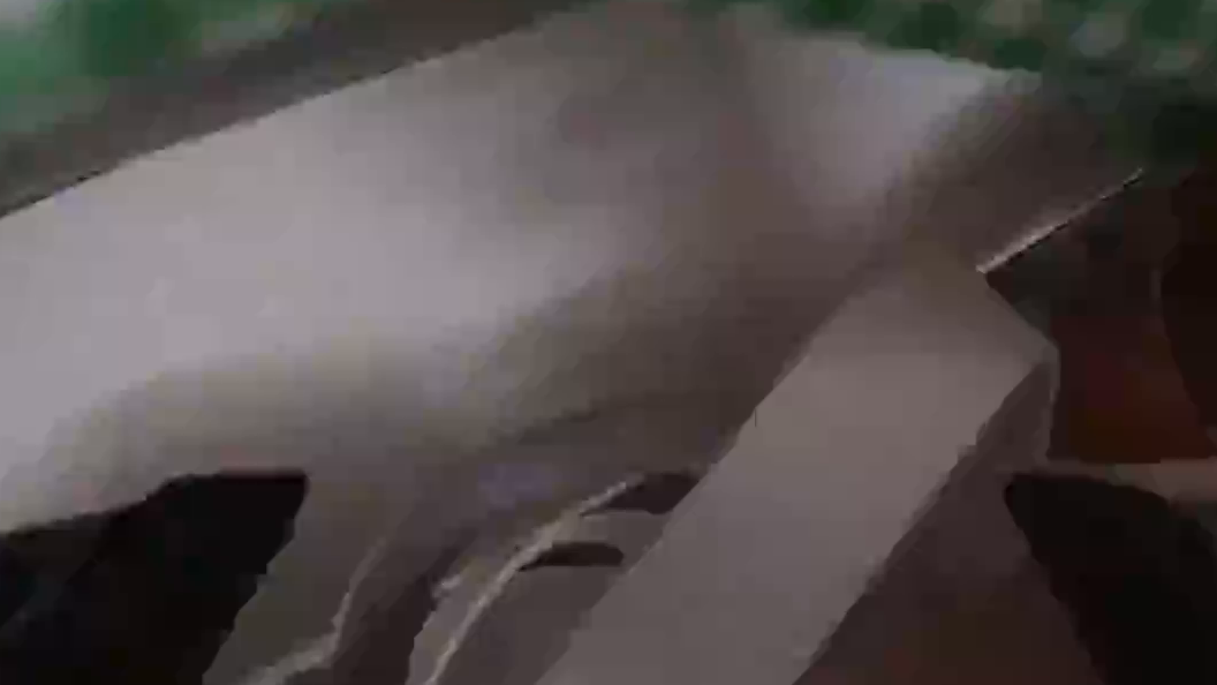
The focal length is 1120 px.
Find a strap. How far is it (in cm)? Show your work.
Position in the image: (923, 376)
Edges: (692, 492), (844, 614)
Span in pixels = √((844 - 692)² + (614 - 492)²) = 195 px
Real span ≈ 1.6 cm
Depth = focal length · real span / span in pixels = 1120 · 1.6 / 195 = 9.2 cm
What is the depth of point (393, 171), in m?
0.335
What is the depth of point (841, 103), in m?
0.379
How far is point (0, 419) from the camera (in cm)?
31.1
